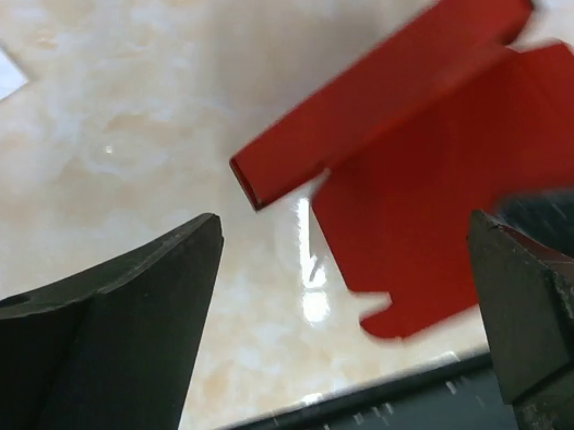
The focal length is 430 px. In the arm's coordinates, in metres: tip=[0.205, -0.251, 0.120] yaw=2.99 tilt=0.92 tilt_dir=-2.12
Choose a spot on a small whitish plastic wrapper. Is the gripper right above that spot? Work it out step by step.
Small whitish plastic wrapper: at (4, 78)
Going straight down, the gripper lands at: (260, 195)
Offset right in the image ≈ -0.117 m
Offset up in the image ≈ 0.060 m
Image right, in the arm's axes = (cos(yaw), sin(yaw)) = (cos(2.99), sin(2.99)) = (-0.989, 0.151)
Image up, in the arm's axes = (-sin(yaw), cos(yaw)) = (-0.151, -0.989)
Move = offset right · image right + offset up · image up = -0.117 · (-0.989, 0.151) + 0.060 · (-0.151, -0.989) = (0.107, -0.077) m
Target = tip + move = (0.205, -0.251) + (0.107, -0.077) = (0.312, -0.328) m
Distance to move = √(0.107² + (-0.077)²) = 0.132 m
Lined up (within 0.02 m)? 0.132 ≥ 0.02, so no
